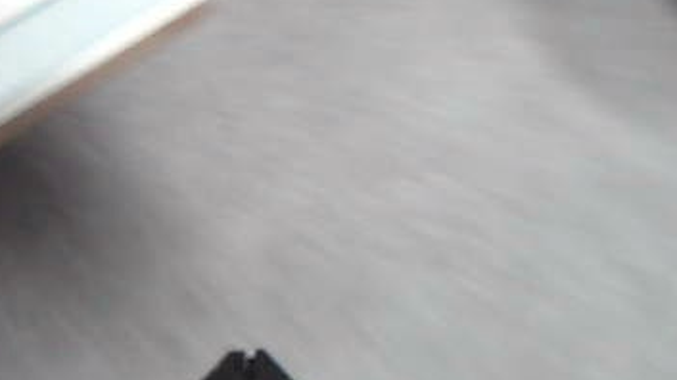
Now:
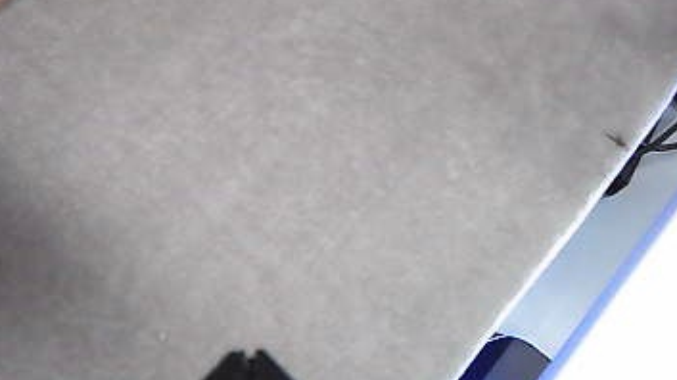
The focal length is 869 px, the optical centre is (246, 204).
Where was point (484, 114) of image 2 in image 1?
[661, 353]
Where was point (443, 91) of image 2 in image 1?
[611, 313]
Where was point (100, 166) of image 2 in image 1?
[139, 377]
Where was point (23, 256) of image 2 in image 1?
out of view
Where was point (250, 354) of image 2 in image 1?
on the gripper
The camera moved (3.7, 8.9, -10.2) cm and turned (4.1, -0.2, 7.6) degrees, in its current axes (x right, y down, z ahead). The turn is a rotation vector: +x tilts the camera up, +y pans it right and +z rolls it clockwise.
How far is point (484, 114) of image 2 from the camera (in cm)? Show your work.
In image 1: (661, 353)
Lens distortion: small
Without the rotation = (661, 353) rotated by (-4.1, 0.2, -7.6) degrees = (690, 360)
Disparity in y = 360 − 114 = 246 px
Pixels from centre = 360 − 204 = 156 px
Depth = (focal length × move down − pixels from centre × move ahead) ÷ disparity = (869 × 8.9 − 156 × (-10.2)) ÷ 246 = (7734.1 − (-1591.2)) ÷ 246 = 9325.3 ÷ 246 = 37.9 cm
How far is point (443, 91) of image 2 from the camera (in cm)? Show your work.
In image 1: (611, 313)
Lens distortion: small
Without the rotation = (611, 313) rotated by (-4.1, 0.2, -7.6) degrees = (634, 327)
Disparity in y = 327 − 91 = 236 px
Pixels from centre = 327 − 204 = 123 px
Depth = (focal length × move down − pixels from centre × move ahead) ÷ disparity = (869 × 8.9 − 123 × (-10.2)) ÷ 236 = (7734.1 − (-1254.6)) ÷ 236 = 8988.7 ÷ 236 = 38.1 cm
